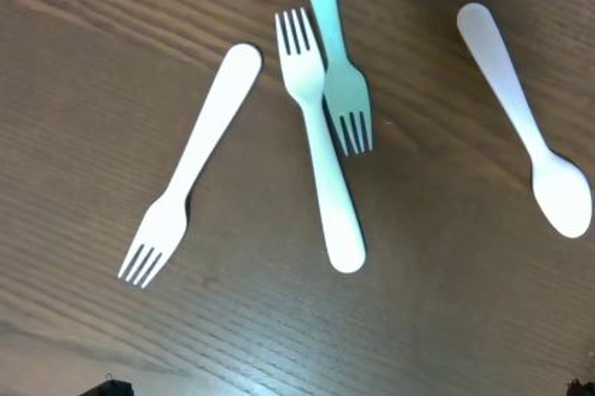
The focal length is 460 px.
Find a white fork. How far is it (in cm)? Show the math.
Pixel: (162, 228)
Edge pixels: (134, 284), (252, 47)
Size in the image = √((252 - 134)² + (284 - 47)²) = 265 px
Actual size ≈ 16.4 cm
Distance from the camera = focal length × actual size / size in the image = 460 × 16.4 / 265 = 28.5 cm
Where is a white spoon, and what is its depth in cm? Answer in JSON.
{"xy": [558, 178], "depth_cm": 28.6}
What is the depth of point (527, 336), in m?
0.290
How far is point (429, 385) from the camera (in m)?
0.288
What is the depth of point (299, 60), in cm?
28.4
